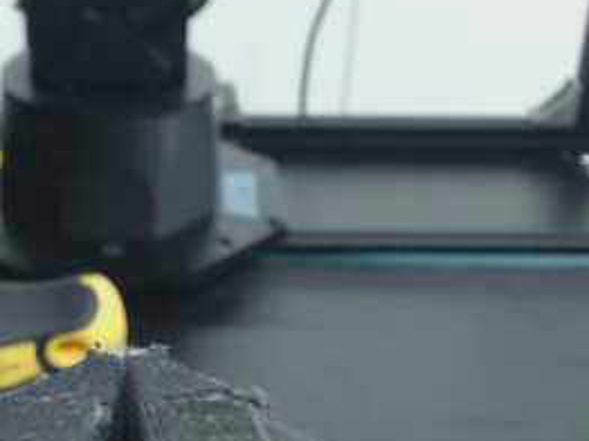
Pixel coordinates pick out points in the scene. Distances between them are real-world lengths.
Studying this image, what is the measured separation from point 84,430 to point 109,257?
63.4 cm

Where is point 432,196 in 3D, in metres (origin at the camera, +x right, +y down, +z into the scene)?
(0.083, -0.014, 0.884)

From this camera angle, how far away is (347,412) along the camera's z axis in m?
0.647

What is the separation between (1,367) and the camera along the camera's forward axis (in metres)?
0.500

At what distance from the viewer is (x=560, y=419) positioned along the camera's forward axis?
0.662 metres

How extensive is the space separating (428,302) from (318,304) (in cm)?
5.9

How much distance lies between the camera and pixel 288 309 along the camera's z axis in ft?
2.410

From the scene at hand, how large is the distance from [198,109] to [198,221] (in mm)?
62

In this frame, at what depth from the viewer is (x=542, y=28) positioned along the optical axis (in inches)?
77.84

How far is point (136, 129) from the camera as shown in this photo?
0.704 meters

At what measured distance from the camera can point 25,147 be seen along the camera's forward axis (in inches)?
28.28

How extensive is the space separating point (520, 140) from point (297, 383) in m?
0.345

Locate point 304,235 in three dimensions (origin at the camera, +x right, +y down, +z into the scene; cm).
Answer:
(0.6, 0.8, 79.5)

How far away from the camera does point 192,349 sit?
2.259 ft

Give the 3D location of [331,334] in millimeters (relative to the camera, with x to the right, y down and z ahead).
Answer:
(19, 57, 716)

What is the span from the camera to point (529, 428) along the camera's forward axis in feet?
2.135

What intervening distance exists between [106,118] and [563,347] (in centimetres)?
25.3
